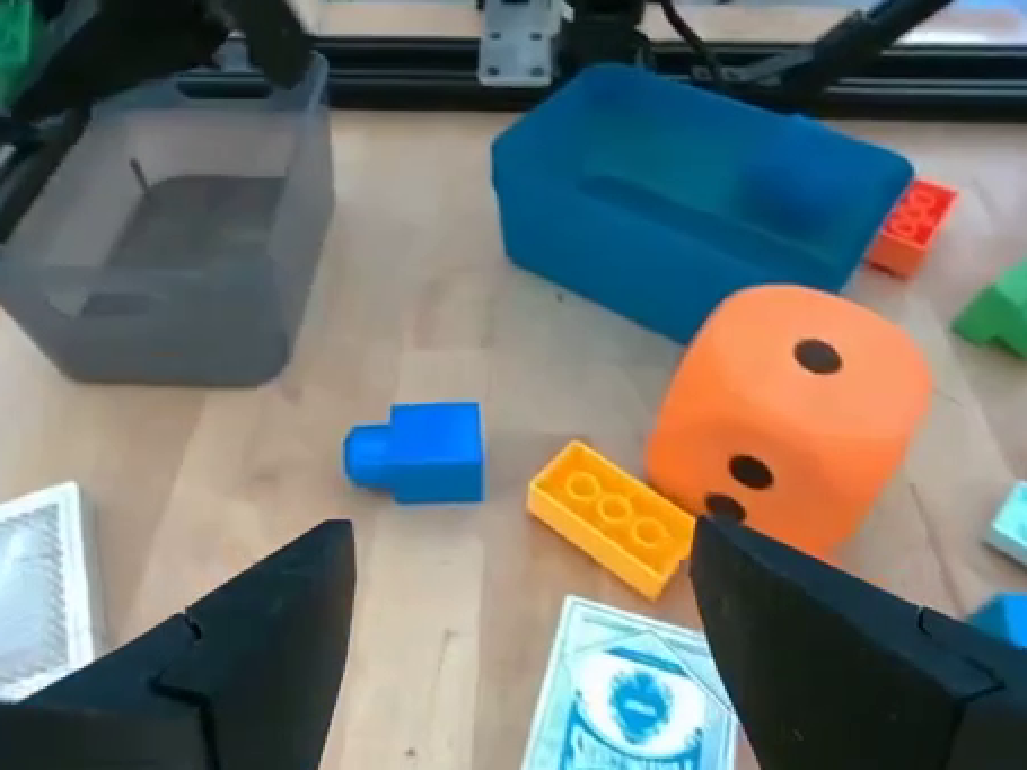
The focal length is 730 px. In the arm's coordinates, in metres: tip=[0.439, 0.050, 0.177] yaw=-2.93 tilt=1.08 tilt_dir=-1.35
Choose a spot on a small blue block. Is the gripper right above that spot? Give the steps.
Small blue block: at (420, 452)
Going straight down, the gripper lands: below the image
Offset right in the image: about -0.026 m
Offset up in the image: about 0.130 m
Image right, in the arm's axes = (cos(yaw), sin(yaw)) = (cos(-2.93), sin(-2.93)) = (-0.978, -0.210)
Image up, in the arm's axes = (-sin(yaw), cos(yaw)) = (0.210, -0.978)
Move = offset right * image right + offset up * image up = -0.026 * (-0.978, -0.210) + 0.130 * (0.210, -0.978) = (0.053, -0.122) m
New position = tip + move = (0.439, 0.050) + (0.053, -0.122) = (0.492, -0.072) m
Length of the move = sqrt(0.053^2 + (-0.122)^2) = 0.133 m
Lined up (within 0.02 m)? 0.133 >= 0.02, so no
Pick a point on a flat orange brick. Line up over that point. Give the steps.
Flat orange brick: at (612, 518)
Going straight down, the gripper lands: below the image
Offset right in the image: about 0.052 m
Offset up in the image: about 0.109 m
Image right, in the arm's axes = (cos(yaw), sin(yaw)) = (cos(-2.93), sin(-2.93)) = (-0.978, -0.210)
Image up, in the arm's axes = (-sin(yaw), cos(yaw)) = (0.210, -0.978)
Move = offset right * image right + offset up * image up = 0.052 * (-0.978, -0.210) + 0.109 * (0.210, -0.978) = (-0.028, -0.118) m
New position = tip + move = (0.439, 0.050) + (-0.028, -0.118) = (0.411, -0.068) m
Length of the move = sqrt((-0.028)^2 + (-0.118)^2) = 0.121 m
Lined up before the move (within 0.02 m)? 0.121 >= 0.02, so no
